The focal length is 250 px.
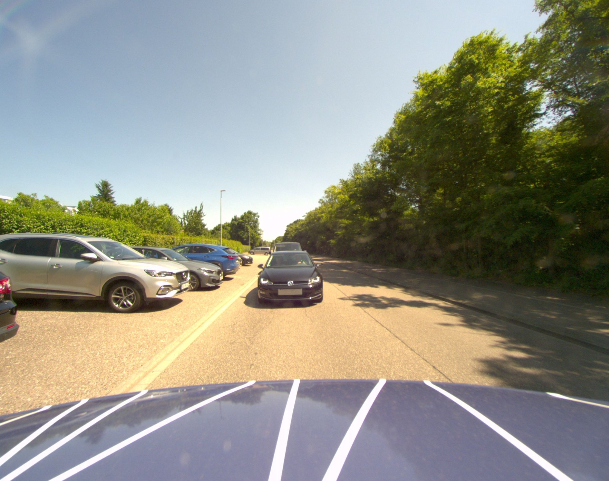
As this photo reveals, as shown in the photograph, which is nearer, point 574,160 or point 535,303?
point 535,303

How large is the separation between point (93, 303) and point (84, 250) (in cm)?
129

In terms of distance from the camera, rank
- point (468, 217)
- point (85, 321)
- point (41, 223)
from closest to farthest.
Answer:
1. point (85, 321)
2. point (41, 223)
3. point (468, 217)

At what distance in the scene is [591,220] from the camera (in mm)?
8363

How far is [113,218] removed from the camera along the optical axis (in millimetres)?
16140

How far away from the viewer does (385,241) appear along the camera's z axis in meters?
27.8

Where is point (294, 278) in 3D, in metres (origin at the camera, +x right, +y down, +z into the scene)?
(-0.26, 0.96, 6.25)

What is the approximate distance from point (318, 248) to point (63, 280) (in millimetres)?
63998

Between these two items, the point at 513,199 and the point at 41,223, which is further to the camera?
the point at 513,199

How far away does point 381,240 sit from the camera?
25.2m

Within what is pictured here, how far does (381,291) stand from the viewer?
9.96 meters

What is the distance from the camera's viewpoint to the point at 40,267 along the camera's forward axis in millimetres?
5120

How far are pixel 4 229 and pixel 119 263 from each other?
13.9ft

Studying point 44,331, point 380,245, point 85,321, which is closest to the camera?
point 44,331

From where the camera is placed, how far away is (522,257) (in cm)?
1161

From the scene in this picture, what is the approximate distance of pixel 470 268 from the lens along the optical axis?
1511 centimetres

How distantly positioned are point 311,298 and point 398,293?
4897 millimetres

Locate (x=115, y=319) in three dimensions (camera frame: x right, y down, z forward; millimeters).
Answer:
(-3984, 1661, 5148)

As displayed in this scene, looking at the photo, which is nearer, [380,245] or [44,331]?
[44,331]

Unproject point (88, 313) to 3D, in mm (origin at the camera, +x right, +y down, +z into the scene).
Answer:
(-5050, 1713, 5689)

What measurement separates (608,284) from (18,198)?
53.6 meters

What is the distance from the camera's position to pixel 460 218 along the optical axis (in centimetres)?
1392

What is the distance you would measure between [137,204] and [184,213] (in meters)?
13.9
